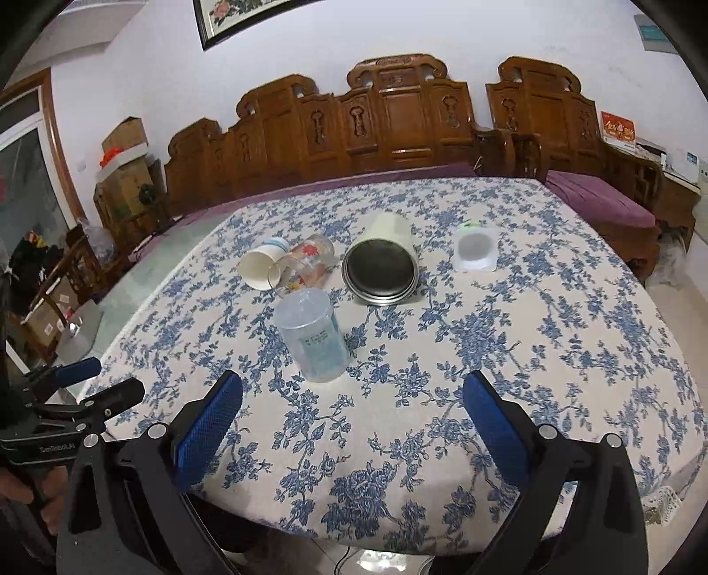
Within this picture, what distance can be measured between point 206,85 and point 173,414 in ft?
6.426

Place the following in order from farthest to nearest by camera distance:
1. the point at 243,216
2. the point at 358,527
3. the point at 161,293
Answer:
1. the point at 243,216
2. the point at 161,293
3. the point at 358,527

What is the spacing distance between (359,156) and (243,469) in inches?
55.99

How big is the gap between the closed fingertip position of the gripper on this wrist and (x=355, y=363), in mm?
157

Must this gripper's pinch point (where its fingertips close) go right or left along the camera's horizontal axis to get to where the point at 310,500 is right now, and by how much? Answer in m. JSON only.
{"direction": "left", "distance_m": 0.035}

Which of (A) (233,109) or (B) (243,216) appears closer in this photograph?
(B) (243,216)

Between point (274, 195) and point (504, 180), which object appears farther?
point (274, 195)

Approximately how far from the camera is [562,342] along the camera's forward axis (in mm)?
234

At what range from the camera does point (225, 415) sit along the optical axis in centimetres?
9.3

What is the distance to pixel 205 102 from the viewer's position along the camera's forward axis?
1.275 metres

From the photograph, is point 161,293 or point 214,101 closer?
point 161,293

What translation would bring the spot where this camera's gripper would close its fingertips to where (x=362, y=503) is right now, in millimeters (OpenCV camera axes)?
(7, 124, 40)

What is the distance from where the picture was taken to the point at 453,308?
0.314 metres

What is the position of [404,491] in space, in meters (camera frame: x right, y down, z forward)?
(0.041, 0.151, 0.171)

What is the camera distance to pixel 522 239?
39.9 centimetres

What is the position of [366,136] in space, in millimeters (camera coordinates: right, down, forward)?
(73, -845, 1242)

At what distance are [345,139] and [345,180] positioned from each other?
0.253 m

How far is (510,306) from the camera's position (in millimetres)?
296

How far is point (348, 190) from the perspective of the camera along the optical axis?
0.753 metres

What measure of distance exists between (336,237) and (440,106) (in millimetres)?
1122

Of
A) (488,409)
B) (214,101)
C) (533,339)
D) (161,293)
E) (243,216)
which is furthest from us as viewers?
(214,101)

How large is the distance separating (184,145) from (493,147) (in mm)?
1918

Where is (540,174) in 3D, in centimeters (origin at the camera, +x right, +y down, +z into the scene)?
(62.4, -41.1, 67.7)

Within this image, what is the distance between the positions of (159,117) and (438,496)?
2485 mm

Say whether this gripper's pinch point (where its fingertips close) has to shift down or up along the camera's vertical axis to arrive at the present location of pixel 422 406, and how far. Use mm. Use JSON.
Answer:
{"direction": "down", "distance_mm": 62}

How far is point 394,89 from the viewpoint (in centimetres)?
108.3

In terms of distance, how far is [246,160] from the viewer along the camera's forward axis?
1.439 metres
